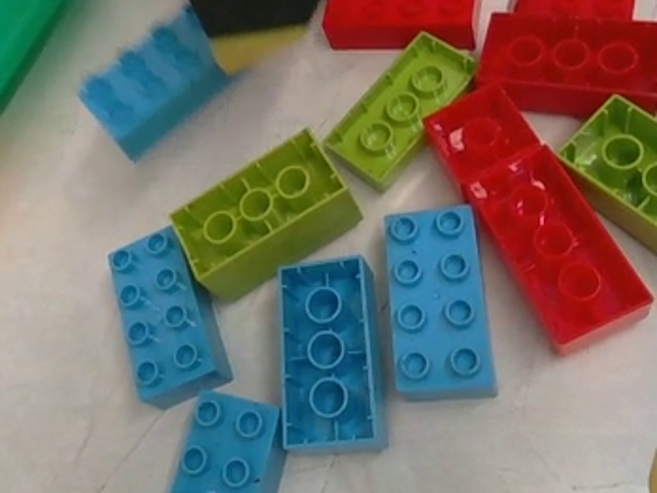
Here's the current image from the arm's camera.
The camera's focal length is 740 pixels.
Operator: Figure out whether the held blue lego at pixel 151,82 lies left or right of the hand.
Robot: Left.
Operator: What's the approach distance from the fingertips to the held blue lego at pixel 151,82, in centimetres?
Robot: Approximately 19.5 centimetres.
